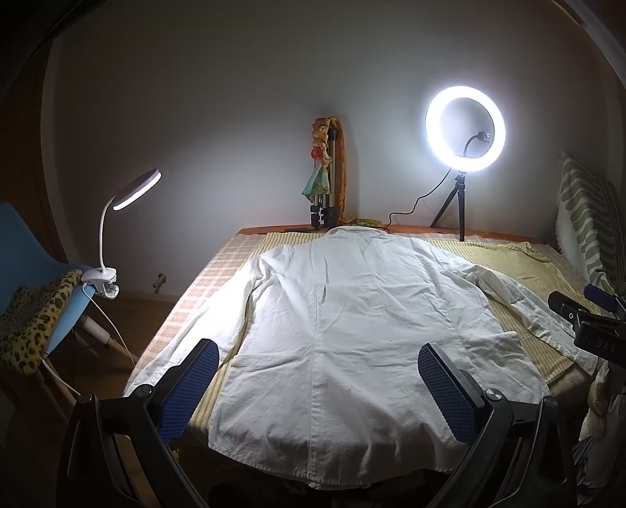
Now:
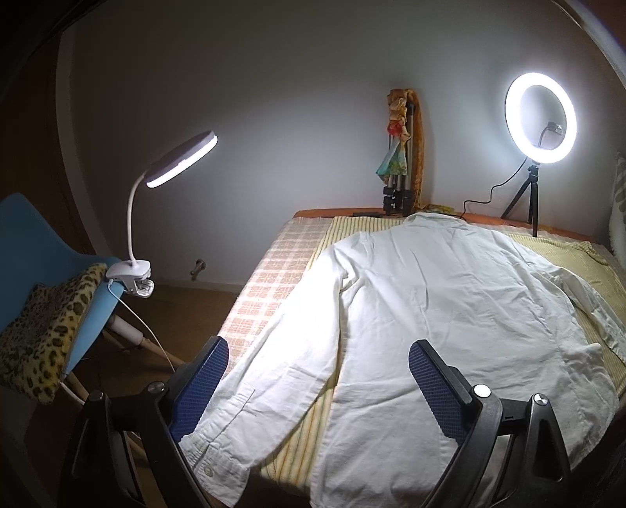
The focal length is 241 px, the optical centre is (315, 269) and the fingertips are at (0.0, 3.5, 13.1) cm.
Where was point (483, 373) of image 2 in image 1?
[362, 353]
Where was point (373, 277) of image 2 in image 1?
[282, 278]
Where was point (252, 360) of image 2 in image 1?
[182, 339]
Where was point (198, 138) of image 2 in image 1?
[144, 177]
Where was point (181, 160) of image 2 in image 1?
[133, 193]
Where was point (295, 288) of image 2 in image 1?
[220, 289]
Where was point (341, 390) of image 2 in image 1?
[238, 357]
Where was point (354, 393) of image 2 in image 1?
[247, 360]
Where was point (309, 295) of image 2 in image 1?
[229, 292]
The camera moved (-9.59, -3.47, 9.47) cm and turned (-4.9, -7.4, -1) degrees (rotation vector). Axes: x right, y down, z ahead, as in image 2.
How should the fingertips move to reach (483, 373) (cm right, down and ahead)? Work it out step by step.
Match in image 1: (362, 353)
Lens distortion: too large to triangulate
Depth ~ 21.3 cm
Right of the camera ~ 19.9 cm
Down from the camera ~ 12.3 cm
From the fingertips = (right, down, depth) - fingertips = (19.9, 12.3, 21.3) - (0.0, 3.5, 13.1) = (19.9, 8.8, 8.2) cm
Between the fingers? no
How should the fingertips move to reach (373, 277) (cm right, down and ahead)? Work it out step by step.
Match in image 1: (282, 278)
Lens distortion: small
With the camera's turn undone = (282, 278) rotated by (4.9, 7.4, 1) degrees = (313, 257)
Disparity in x = 313 - 373 = -60 px
Pixels from centre = 313 - 315 = -2 px
Depth = (focal length * move right - pixels from centre * move ahead) / disparity = (241 * (-9.59) - (-2) * 9.47) / (-60) = (-2311.19 - (-18.94)) / (-60) = -2292.25 / (-60) = 38.2 cm
Right of the camera ~ 9.4 cm
Down from the camera ~ 1.2 cm
From the fingertips = (right, down, depth) - fingertips = (9.4, 1.2, 38.2) - (0.0, 3.5, 13.1) = (9.4, -2.3, 25.1) cm
Between the fingers? no
